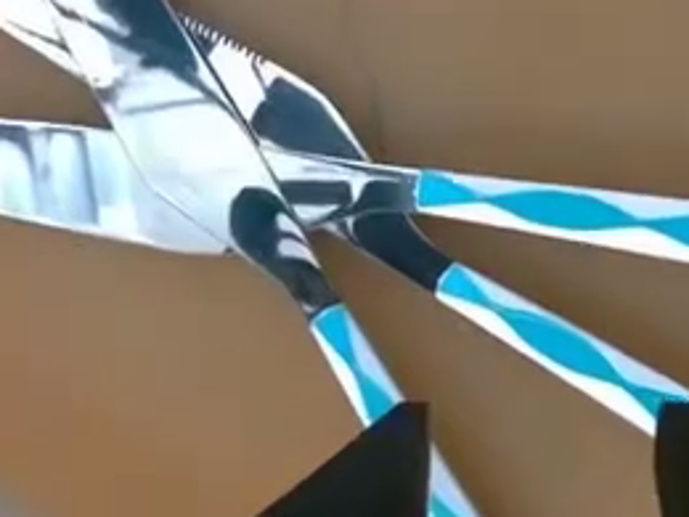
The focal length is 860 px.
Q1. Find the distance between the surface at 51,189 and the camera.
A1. 140 mm

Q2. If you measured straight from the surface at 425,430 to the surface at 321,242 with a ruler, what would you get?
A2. 45 mm

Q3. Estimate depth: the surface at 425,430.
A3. 100 mm

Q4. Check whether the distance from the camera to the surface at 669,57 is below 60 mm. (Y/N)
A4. N

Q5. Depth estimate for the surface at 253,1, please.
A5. 131 mm

